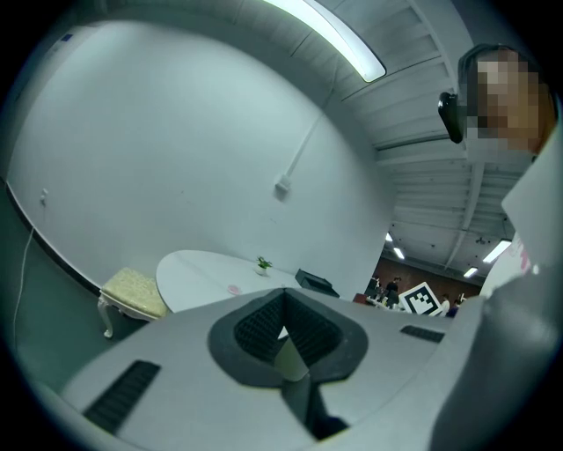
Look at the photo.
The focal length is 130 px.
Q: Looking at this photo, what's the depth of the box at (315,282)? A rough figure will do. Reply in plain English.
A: Maybe 851 mm.
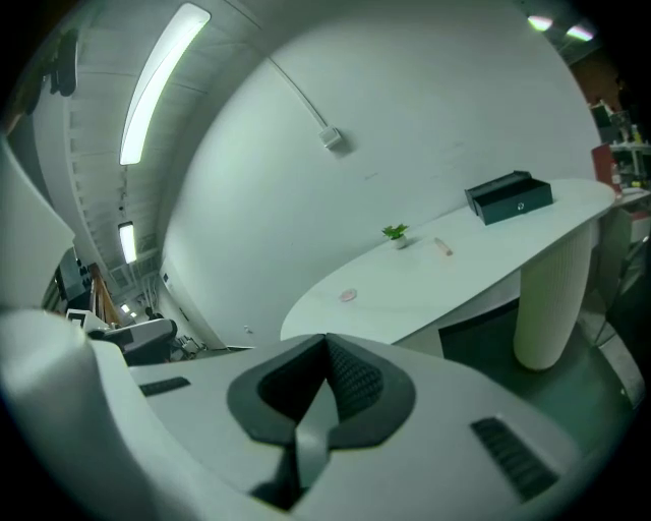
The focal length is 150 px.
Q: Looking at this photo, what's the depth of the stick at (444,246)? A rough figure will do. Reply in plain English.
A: Maybe 361 mm.
